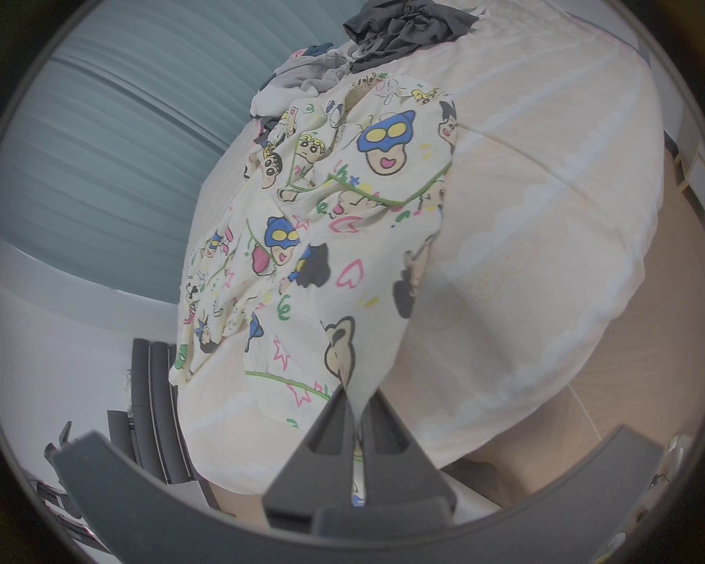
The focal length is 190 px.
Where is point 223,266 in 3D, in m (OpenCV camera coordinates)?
(-0.191, -0.023, 0.249)

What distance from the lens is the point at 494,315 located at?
8.8 centimetres

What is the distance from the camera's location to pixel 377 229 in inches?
4.96

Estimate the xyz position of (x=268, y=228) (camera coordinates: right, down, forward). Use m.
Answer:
(-0.084, -0.054, 0.179)

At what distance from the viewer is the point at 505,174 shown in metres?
0.099

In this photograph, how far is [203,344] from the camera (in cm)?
21.4

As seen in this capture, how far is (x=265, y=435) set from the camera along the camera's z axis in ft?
0.449

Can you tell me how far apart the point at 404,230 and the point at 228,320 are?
0.694ft

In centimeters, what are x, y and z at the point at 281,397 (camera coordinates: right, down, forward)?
(-5.5, 9.1, 13.0)

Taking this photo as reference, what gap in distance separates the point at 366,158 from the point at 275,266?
0.437 feet

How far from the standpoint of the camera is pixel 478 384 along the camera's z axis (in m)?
0.085

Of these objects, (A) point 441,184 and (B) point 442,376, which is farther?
(A) point 441,184

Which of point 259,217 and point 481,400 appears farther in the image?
point 259,217

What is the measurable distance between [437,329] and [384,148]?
0.133 m

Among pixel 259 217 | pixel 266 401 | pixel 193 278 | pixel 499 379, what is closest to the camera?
pixel 499 379

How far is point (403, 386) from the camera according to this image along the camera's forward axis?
0.339 ft

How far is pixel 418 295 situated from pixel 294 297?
92mm

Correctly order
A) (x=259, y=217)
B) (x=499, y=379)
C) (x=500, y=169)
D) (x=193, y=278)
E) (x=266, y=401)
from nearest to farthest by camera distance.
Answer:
(x=499, y=379)
(x=500, y=169)
(x=266, y=401)
(x=259, y=217)
(x=193, y=278)

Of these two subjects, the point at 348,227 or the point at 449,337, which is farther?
the point at 348,227

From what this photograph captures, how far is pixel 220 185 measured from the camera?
55.3cm

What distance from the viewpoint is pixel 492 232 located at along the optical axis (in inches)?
3.85

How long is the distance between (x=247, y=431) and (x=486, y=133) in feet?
1.169

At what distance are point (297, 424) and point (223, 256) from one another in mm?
248
